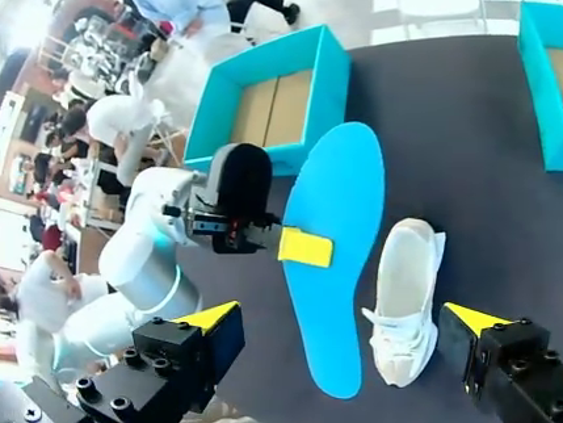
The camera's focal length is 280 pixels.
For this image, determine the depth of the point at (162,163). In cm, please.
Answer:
253.9 cm.
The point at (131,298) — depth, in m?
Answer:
0.344 m.
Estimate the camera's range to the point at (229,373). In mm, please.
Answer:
657 mm.
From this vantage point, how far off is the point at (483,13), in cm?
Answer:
74.8 cm.
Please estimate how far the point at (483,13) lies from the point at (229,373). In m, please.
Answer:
1.686 m.
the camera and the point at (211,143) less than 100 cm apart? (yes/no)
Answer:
Yes.
